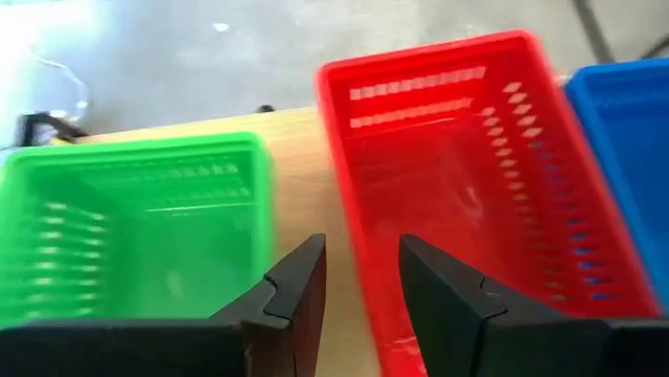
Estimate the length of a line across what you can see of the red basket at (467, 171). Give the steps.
Real span: about 11.6 cm
Opposite edges: (348, 226), (594, 163)
Apparent span = sqrt((594 - 348)^2 + (226 - 163)^2) = 254 px
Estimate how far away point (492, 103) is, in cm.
20.2
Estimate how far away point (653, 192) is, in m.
0.204
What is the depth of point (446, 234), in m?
0.203
